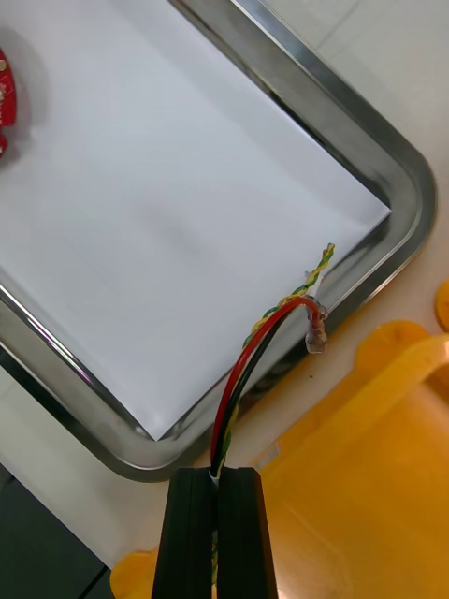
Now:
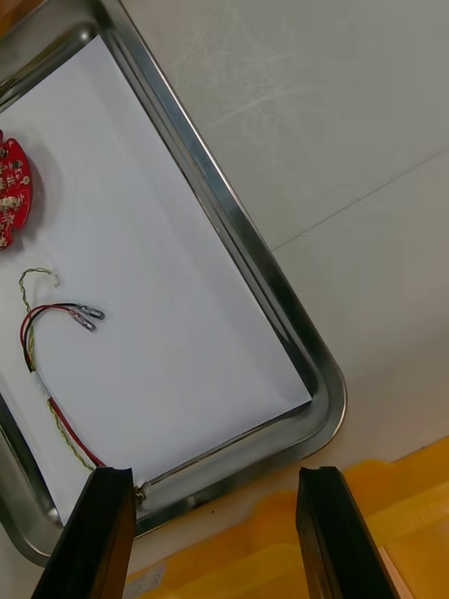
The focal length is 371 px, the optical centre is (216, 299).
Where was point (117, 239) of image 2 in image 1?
[123, 107]
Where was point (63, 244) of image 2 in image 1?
[63, 135]
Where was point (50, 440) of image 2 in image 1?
[114, 357]
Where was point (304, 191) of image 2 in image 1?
out of view
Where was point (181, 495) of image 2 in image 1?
[279, 356]
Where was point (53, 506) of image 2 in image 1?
[137, 424]
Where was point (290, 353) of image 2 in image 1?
[352, 170]
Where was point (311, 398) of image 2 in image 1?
[389, 209]
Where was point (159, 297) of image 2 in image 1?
[189, 157]
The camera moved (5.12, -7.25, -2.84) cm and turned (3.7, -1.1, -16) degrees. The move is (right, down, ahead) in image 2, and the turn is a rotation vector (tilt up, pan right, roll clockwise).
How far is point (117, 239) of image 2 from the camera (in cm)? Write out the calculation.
Same point in image 1: (123, 107)
Lens distortion: small
With the camera's turn undone = (123, 107) rotated by (-3.7, 1.1, 16) degrees = (184, 120)
Disparity in y = 120 - 239 = -119 px
Pixels from centre = 120 - 299 = -179 px
Depth = (focal length · move down - pixels from centre · move ahead) / disparity = (371 · (-7.25) - (-179) · (-2.84)) / (-119) = (-2689.75 - 508.36) / (-119) = -3198.11 / (-119) = 26.9 cm
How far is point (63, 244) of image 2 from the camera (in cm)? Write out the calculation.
Same point in image 1: (63, 135)
Lens distortion: small
With the camera's turn undone = (63, 135) rotated by (-3.7, 1.1, 16) degrees = (121, 130)
Disparity in y = 130 - 244 = -114 px
Pixels from centre = 130 - 299 = -169 px
Depth = (focal length · move down - pixels from centre · move ahead) / disparity = (371 · (-7.25) - (-169) · (-2.84)) / (-114) = (-2689.75 - 479.96) / (-114) = -3169.71 / (-114) = 27.8 cm
